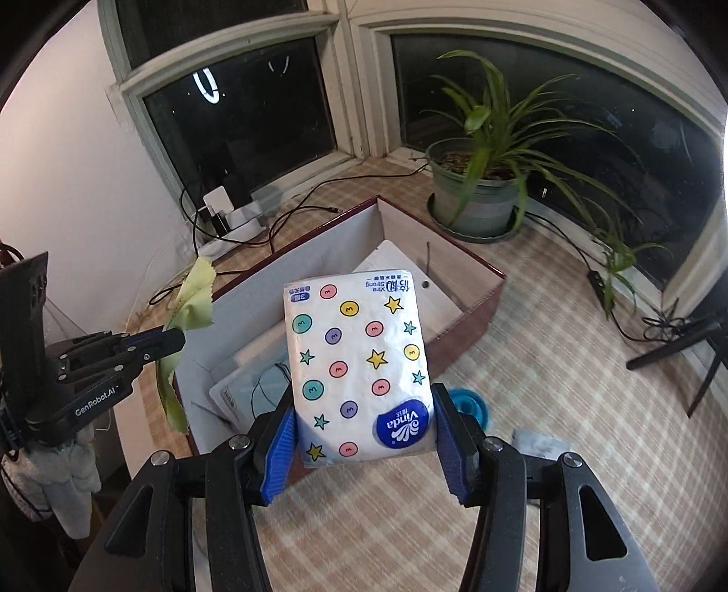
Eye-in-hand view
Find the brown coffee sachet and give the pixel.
brown coffee sachet not visible
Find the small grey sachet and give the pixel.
(537, 444)
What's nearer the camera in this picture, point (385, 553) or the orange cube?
not in this picture
